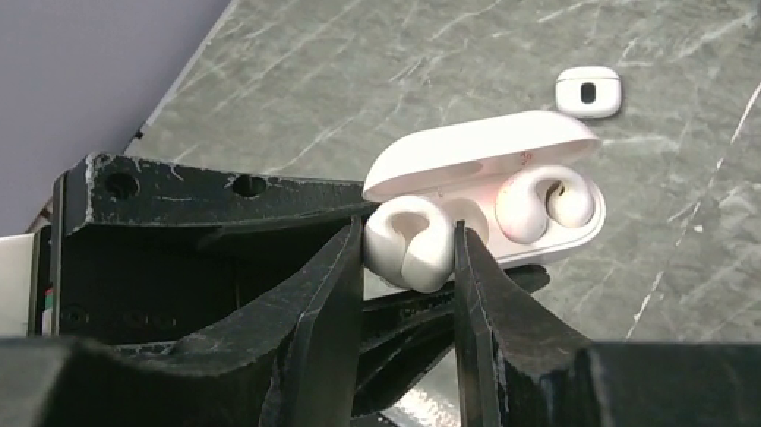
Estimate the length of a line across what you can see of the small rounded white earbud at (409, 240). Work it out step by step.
Actual size ≈ 2.5 cm
Opposite edges: (409, 196), (409, 287)
Size in pixels = 287 − 196 = 91 px
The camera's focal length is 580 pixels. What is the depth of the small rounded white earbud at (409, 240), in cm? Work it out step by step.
Distance = focal length × actual size ÷ size in pixels = 580 × 2.5 ÷ 91 = 15.9 cm
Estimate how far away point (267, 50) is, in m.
0.60
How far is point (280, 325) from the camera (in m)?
0.08
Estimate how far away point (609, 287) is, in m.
0.45
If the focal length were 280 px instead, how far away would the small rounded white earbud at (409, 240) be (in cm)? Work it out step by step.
Distance = focal length × actual size ÷ size in pixels = 280 × 2.5 ÷ 91 = 7.7 cm
